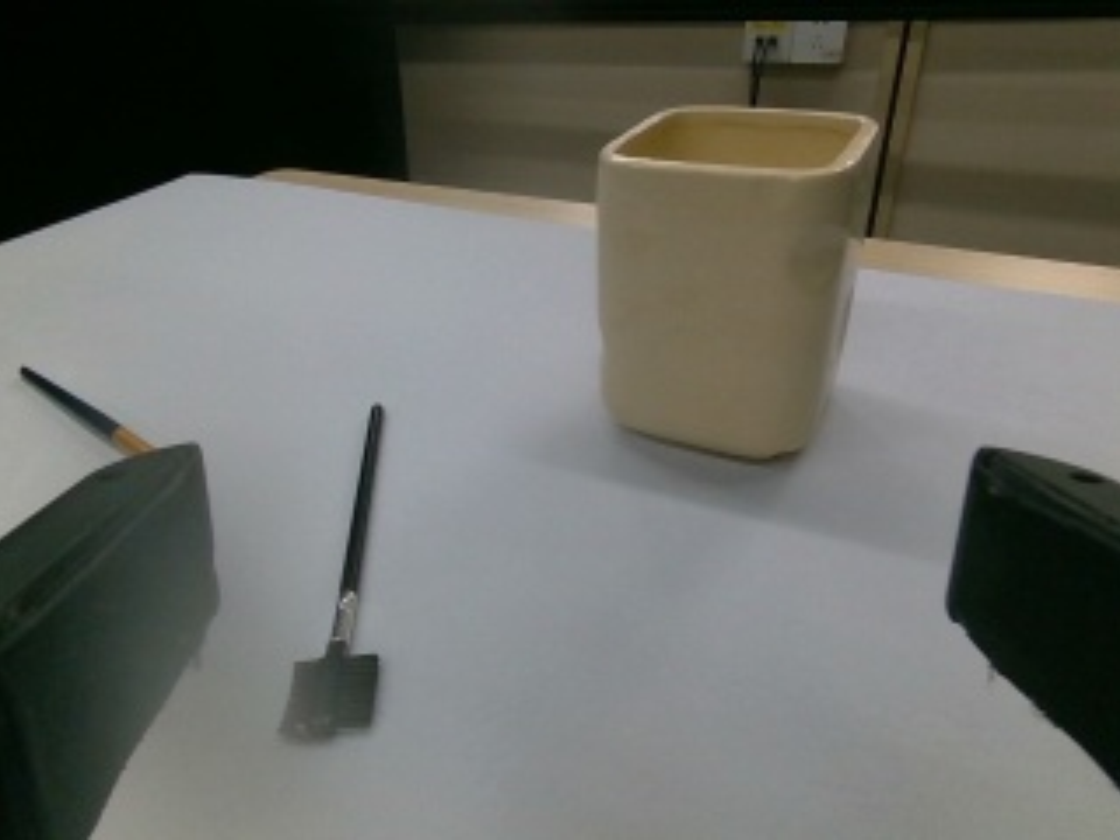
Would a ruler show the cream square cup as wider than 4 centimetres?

Yes

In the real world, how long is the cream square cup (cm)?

13.1 centimetres

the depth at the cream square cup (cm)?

24.4 centimetres

